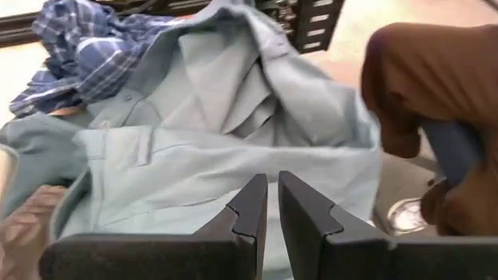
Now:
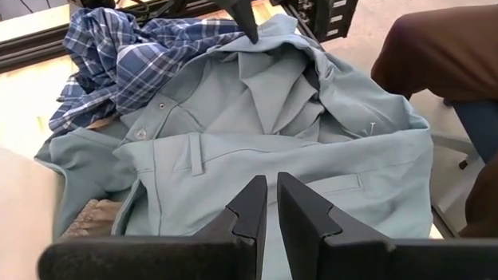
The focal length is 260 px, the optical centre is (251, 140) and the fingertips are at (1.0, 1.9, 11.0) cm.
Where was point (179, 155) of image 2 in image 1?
[129, 145]
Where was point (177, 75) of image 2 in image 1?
[138, 69]
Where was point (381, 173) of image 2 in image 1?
[324, 182]
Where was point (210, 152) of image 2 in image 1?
[158, 144]
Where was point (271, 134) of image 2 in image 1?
[219, 132]
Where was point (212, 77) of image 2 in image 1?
[175, 74]
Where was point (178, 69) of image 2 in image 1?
[137, 64]
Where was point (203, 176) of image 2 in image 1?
[148, 167]
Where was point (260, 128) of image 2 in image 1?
[206, 125]
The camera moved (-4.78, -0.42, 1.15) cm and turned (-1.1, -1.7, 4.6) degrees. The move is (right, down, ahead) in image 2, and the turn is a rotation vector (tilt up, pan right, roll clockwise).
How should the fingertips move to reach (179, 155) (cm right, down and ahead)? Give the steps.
In image 1: (129, 145)
Lens distortion: small
With the camera's turn undone = (129, 145) rotated by (1.1, 1.7, -4.6) degrees = (139, 149)
Parallax in x = 139 - 179 = -40 px
Pixels from centre = 139 - 251 = -112 px
Depth = (focal length × move right - pixels from centre × move ahead) / parallax = (260 × (-4.78) - (-112) × 1.15) / (-40) = (-1242.8 - (-128.8)) / (-40) = -1114 / (-40) = 27.9 cm
Right of the camera = (x - centre x) × depth / focal length = (179 - 251) × 27.9 / 260 = -7.7 cm
Down from the camera = (y - centre y) × depth / focal length = (155 - 140) × 27.9 / 260 = 1.6 cm
From the fingertips = (right, down, depth) - fingertips = (-7.7, 1.6, 27.9) - (1.0, 1.9, 11.0) = (-8.7, -0.3, 16.9) cm
Between the fingers? no
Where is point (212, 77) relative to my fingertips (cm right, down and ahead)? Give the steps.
In image 1: (175, 74)
Lens distortion: small
With the camera's turn undone = (175, 74) rotated by (1.1, 1.7, -4.6) degrees = (178, 75)
Parallax in x = 178 - 212 = -34 px
Pixels from centre = 178 - 251 = -73 px
Depth = (focal length × move right - pixels from centre × move ahead) / parallax = (260 × (-4.78) - (-73) × 1.15) / (-34) = (-1242.8 - (-83.95)) / (-34) = -1158.85 / (-34) = 34.1 cm
Right of the camera = (x - centre x) × depth / focal length = (212 - 251) × 34.1 / 260 = -5.1 cm
Down from the camera = (y - centre y) × depth / focal length = (77 - 140) × 34.1 / 260 = -8.3 cm
From the fingertips = (right, down, depth) - fingertips = (-5.1, -8.3, 34.1) - (1.0, 1.9, 11.0) = (-6.1, -10.2, 23.1) cm
Between the fingers? no
